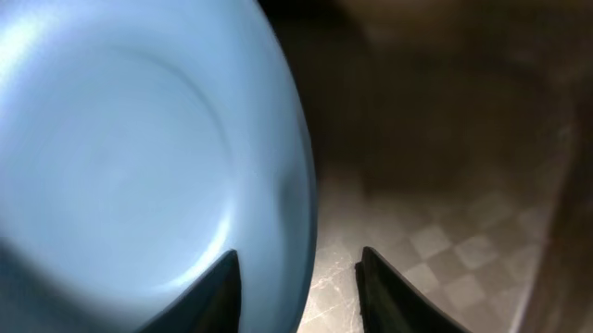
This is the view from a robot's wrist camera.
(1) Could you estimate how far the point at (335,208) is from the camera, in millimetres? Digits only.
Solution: 126
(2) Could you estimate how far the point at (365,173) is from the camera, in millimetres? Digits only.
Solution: 122
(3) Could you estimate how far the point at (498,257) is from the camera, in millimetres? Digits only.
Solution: 117
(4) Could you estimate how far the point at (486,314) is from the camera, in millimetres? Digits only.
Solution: 120
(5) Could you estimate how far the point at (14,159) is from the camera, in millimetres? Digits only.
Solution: 150
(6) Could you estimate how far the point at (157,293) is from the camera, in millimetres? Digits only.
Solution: 145
